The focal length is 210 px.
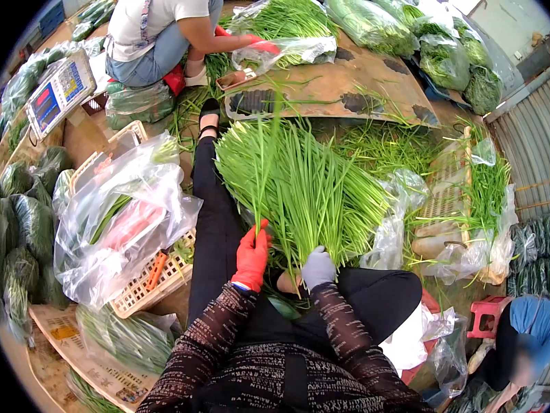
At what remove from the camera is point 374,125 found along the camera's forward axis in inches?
35.25

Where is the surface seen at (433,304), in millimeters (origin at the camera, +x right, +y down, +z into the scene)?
(639, 399, 608)

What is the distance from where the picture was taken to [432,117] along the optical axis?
87.7 cm

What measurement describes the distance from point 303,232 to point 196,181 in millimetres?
362

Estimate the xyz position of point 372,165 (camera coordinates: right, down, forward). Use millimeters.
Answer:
(434, -184, 858)

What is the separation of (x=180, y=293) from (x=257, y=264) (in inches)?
16.23

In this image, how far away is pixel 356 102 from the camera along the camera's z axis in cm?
84.2

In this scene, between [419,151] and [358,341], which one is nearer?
[358,341]

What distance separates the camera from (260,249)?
1.451 ft

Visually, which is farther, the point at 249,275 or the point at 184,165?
the point at 184,165

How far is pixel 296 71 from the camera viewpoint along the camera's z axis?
0.813m

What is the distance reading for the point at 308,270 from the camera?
1.591 feet

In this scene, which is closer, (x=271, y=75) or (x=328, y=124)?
(x=271, y=75)

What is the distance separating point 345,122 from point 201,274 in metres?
0.846

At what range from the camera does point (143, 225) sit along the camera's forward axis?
1.412ft

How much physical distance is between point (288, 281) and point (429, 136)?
1.170m

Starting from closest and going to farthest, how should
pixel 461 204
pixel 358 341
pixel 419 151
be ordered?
1. pixel 358 341
2. pixel 461 204
3. pixel 419 151

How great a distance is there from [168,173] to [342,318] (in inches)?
17.05

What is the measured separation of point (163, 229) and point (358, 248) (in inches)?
21.78

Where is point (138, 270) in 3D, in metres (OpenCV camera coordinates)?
(-0.302, 0.137, 0.374)

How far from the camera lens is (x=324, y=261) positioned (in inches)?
19.24

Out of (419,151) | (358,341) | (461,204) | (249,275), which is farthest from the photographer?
(419,151)

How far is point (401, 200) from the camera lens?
2.370 feet
